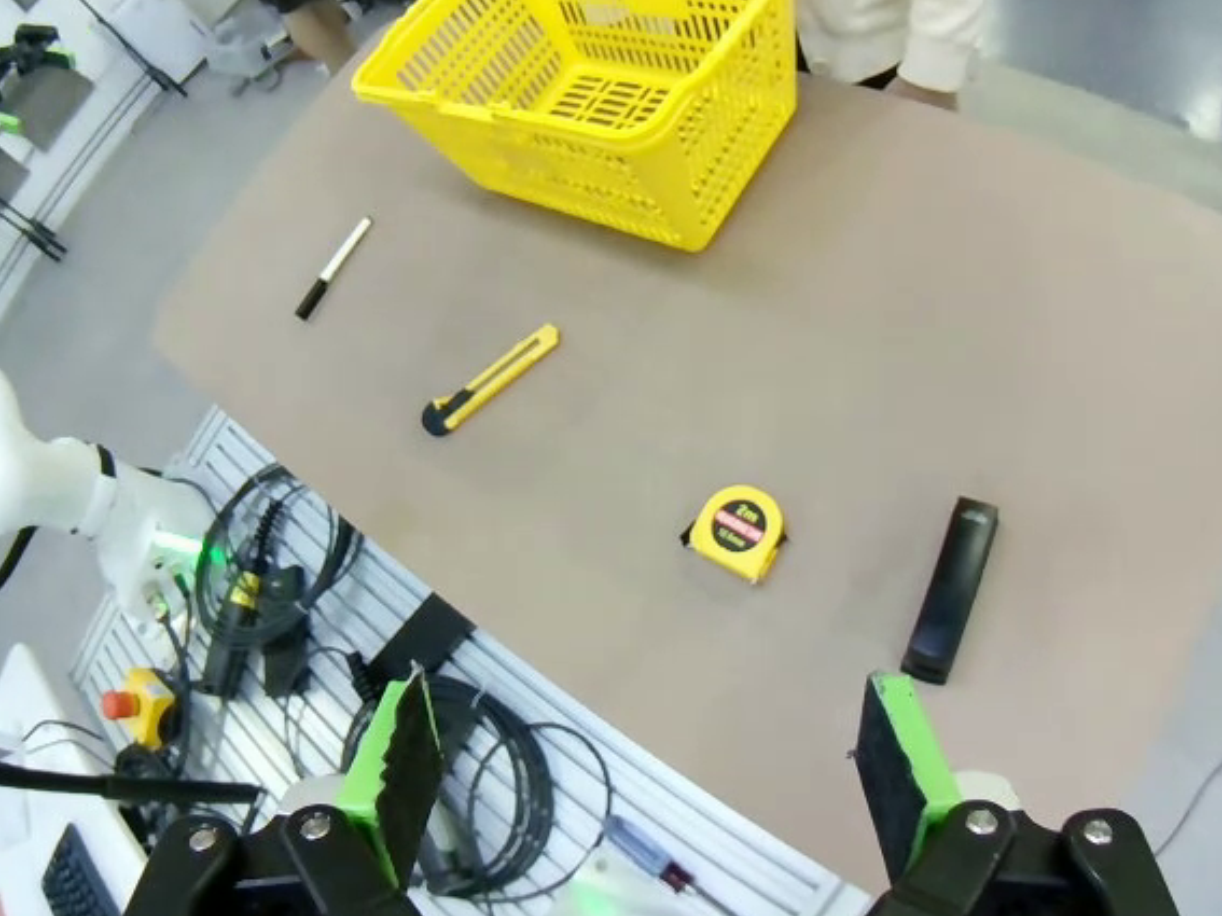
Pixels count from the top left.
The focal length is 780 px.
- Could you tell me the width of the tape measure located at (740,531) in inches? Reply in plain English.
- Looks like 2.4 inches.
